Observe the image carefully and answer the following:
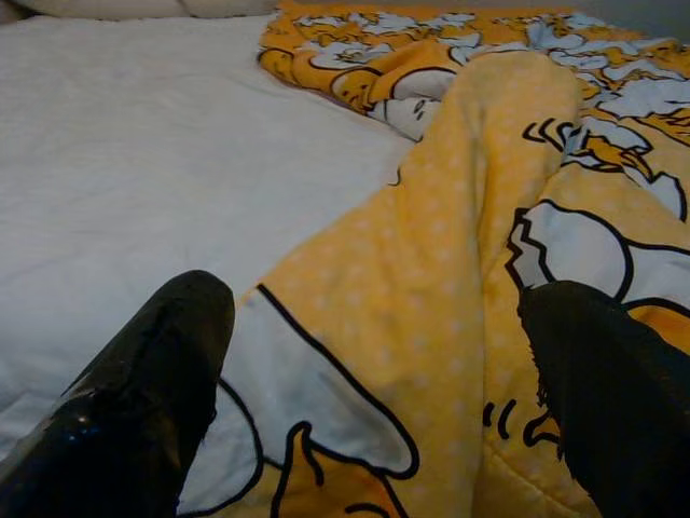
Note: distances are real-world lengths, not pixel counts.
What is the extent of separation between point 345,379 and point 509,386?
115mm

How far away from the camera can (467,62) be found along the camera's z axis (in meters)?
0.510

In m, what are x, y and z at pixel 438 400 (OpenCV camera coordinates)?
(0.064, 0.098, 0.296)

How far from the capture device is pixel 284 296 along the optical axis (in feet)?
1.088

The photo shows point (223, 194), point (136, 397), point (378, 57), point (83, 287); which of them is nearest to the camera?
point (136, 397)

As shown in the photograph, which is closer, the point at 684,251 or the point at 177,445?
the point at 177,445

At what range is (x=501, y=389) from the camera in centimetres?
30.5

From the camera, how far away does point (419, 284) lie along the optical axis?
0.318 meters

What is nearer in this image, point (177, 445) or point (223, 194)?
point (177, 445)

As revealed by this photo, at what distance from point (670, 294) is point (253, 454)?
0.313 meters

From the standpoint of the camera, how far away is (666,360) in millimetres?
66

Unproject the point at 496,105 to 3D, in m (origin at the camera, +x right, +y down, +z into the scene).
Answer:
(0.157, -0.155, 0.449)

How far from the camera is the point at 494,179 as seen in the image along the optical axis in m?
0.382

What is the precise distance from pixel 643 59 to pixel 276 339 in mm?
882

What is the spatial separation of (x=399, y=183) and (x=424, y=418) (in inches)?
8.48

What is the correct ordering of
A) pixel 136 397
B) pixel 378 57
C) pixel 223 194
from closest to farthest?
pixel 136 397
pixel 223 194
pixel 378 57

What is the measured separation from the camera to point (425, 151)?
41.6 centimetres

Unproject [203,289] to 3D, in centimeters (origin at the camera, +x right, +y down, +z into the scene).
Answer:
(-3.0, 0.7, 9.3)

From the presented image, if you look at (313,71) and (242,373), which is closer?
(242,373)

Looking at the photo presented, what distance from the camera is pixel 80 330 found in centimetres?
34.5

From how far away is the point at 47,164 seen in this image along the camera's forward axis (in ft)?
1.717

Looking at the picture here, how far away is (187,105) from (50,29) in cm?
70.0

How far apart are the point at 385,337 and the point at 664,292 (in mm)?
198
